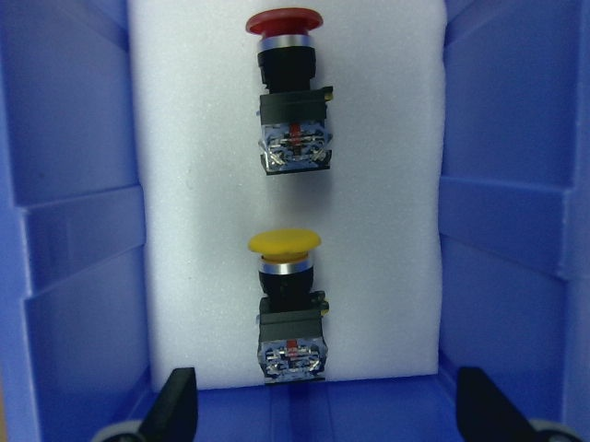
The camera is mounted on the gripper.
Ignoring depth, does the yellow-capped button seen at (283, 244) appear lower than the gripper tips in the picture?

no

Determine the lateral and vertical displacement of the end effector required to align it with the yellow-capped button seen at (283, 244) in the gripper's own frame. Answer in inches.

left by 0.8 inches, up by 1.5 inches

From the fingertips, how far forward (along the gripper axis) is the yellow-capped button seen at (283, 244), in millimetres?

roughly 67 millimetres

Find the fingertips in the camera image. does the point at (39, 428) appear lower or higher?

lower

